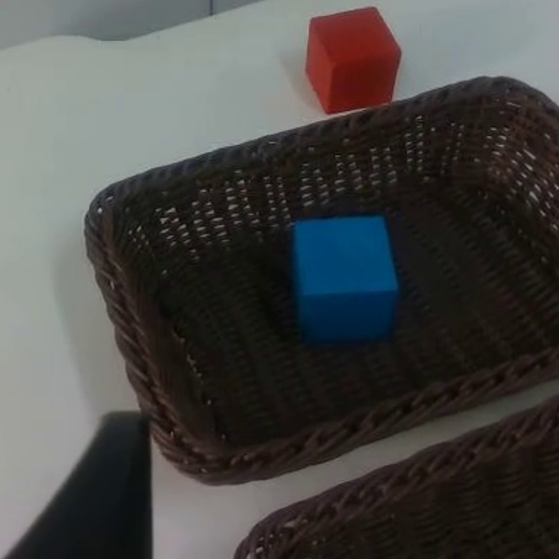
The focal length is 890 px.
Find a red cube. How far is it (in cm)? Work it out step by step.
Pixel: (353, 59)
Edge pixels: (306, 69), (400, 51)
Size in pixels = √((400 − 306)² + (69 − 51)²) = 96 px
Actual size ≈ 6.8 cm
Depth = focal length × actual size ÷ size in pixels = 890 × 6.8 ÷ 96 = 63.0 cm
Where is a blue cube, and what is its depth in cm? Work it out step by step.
Pixel: (344, 277)
Edge pixels: (343, 217), (348, 344)
Size in pixels = √((348 − 343)² + (344 − 217)²) = 127 px
Actual size ≈ 7.2 cm
Depth = focal length × actual size ÷ size in pixels = 890 × 7.2 ÷ 127 = 50.5 cm
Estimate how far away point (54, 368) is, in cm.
52.0
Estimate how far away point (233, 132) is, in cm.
63.0
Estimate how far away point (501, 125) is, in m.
0.552
